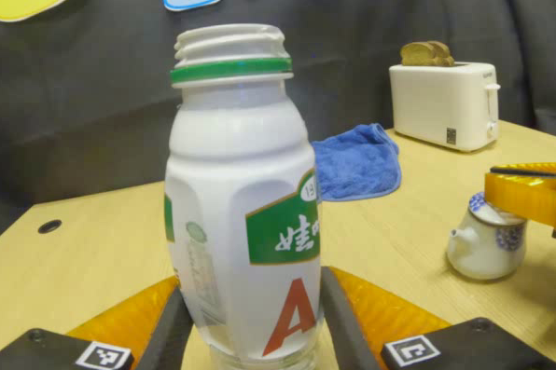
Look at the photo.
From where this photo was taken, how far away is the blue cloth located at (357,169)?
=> 475 mm
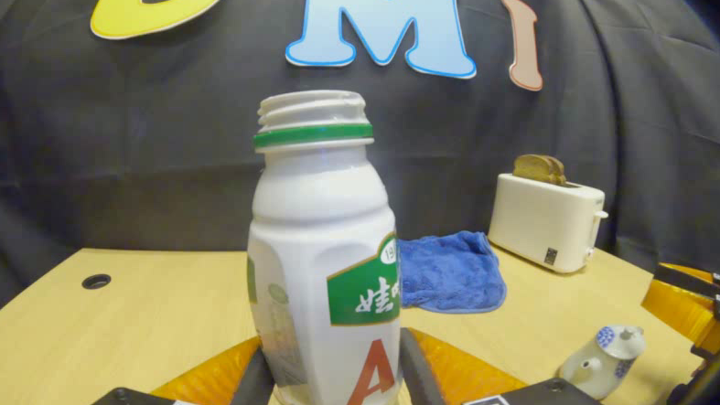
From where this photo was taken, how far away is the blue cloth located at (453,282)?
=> 393 mm
